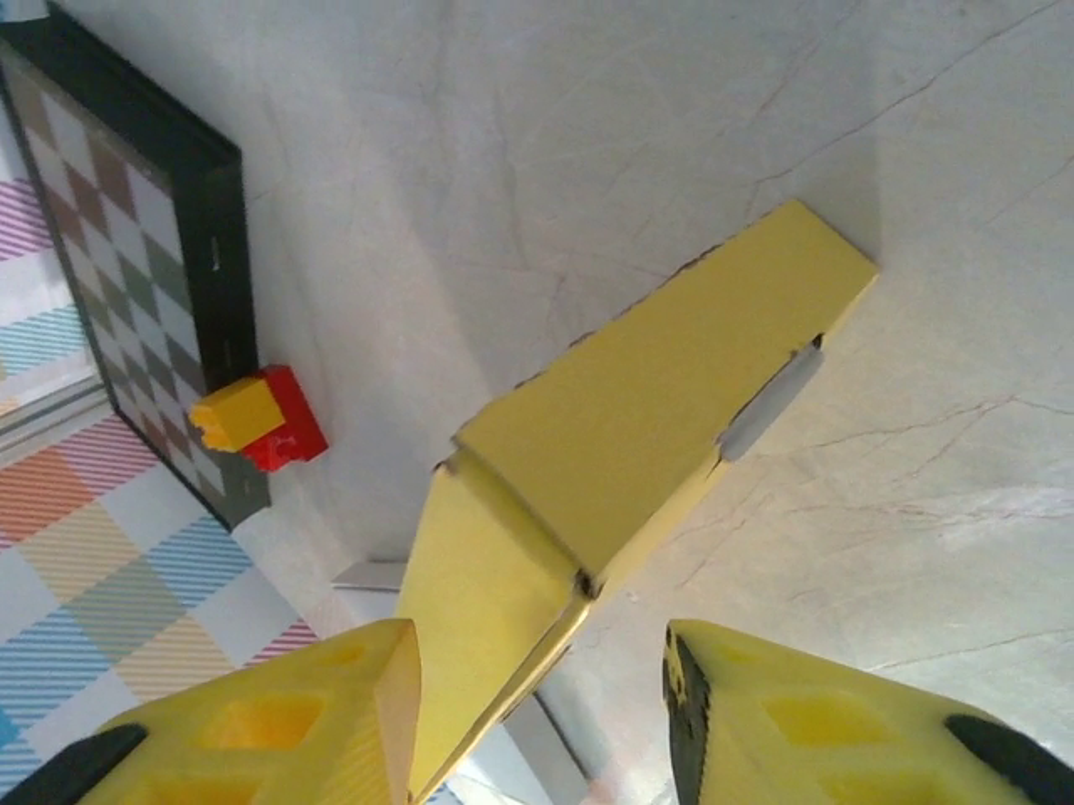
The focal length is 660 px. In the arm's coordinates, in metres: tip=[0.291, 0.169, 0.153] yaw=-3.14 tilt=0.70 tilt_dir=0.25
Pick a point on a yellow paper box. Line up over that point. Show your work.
Yellow paper box: pixel (568, 478)
Where the gripper would land: (581, 607)
Offset right in the image: about -0.011 m
Offset up in the image: about 0.012 m
Image right, in the arm's axes = (cos(yaw), sin(yaw)) = (cos(-3.14), sin(-3.14)) = (-1.000, -0.002)
Image up, in the arm's axes = (-sin(yaw), cos(yaw)) = (0.002, -1.000)
Move = offset right * image right + offset up * image up = -0.011 * (-1.000, -0.002) + 0.012 * (0.002, -1.000) = (0.011, -0.012) m
Goal = tip + move = (0.291, 0.169) + (0.011, -0.012) = (0.302, 0.157) m
Length of the move = sqrt(0.011^2 + (-0.012)^2) = 0.016 m
Lined up already (within 0.02 m)? 0.016 < 0.02, so yes
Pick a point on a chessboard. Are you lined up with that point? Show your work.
Chessboard: pixel (140, 183)
Where the gripper would land: (581, 607)
Offset right in the image: about -0.341 m
Offset up in the image: about -0.016 m, ignoring height (the point only appears above the landing spot because of the viewpoint)
Image right, in the arm's axes = (cos(yaw), sin(yaw)) = (cos(-3.14), sin(-3.14)) = (-1.000, -0.002)
Image up, in the arm's axes = (-sin(yaw), cos(yaw)) = (0.002, -1.000)
Move = offset right * image right + offset up * image up = -0.341 * (-1.000, -0.002) + (-0.016) * (0.002, -1.000) = (0.341, 0.017) m
Goal = tip + move = (0.291, 0.169) + (0.341, 0.017) = (0.632, 0.186) m
Length of the move = sqrt(0.341^2 + 0.017^2) = 0.341 m
Lined up (within 0.02 m)? 0.341 >= 0.02, so no
